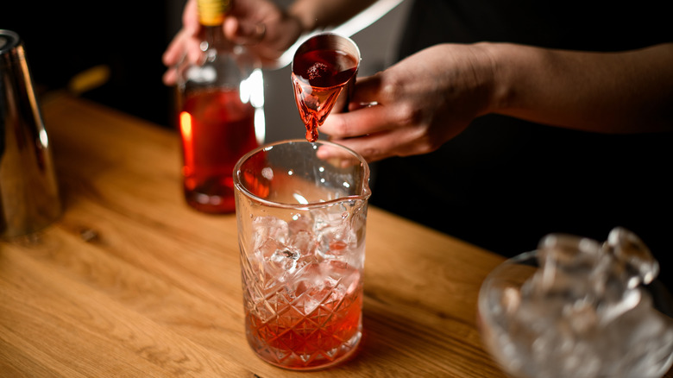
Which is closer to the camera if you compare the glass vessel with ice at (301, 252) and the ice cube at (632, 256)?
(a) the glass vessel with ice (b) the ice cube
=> b
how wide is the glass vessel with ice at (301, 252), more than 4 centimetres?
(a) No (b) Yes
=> b
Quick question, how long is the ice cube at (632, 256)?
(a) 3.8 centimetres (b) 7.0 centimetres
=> a
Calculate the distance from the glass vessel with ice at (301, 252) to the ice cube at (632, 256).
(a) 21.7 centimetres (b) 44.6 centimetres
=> a
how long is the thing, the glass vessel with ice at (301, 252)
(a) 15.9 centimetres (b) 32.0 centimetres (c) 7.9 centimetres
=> a
